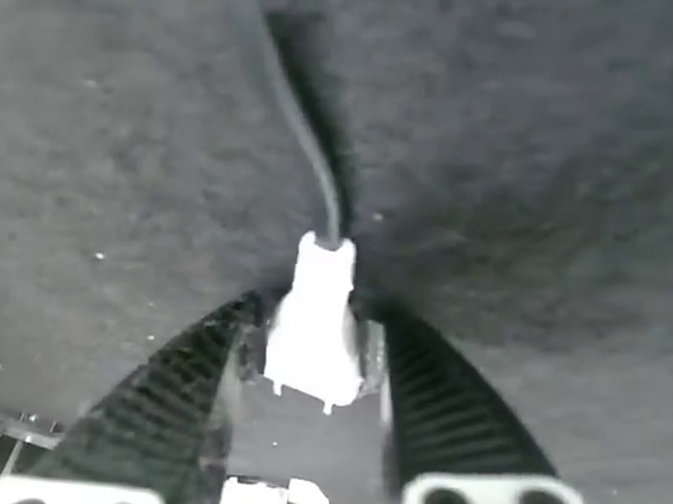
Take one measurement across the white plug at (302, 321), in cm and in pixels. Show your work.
True size: about 1.7 cm
Edges: (273, 319), (355, 325)
Apparent size = sqrt((355 - 273)^2 + (325 - 319)^2) = 82 px
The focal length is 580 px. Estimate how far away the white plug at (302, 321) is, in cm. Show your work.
Depth = focal length * true size / apparent size = 580 * 1.7 / 82 = 12.0 cm
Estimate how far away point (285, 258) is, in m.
0.11
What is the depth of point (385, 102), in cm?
7.5
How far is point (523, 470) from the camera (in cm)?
8.3
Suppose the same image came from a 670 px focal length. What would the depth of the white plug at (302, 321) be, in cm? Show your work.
Depth = focal length * true size / apparent size = 670 * 1.7 / 82 = 13.9 cm
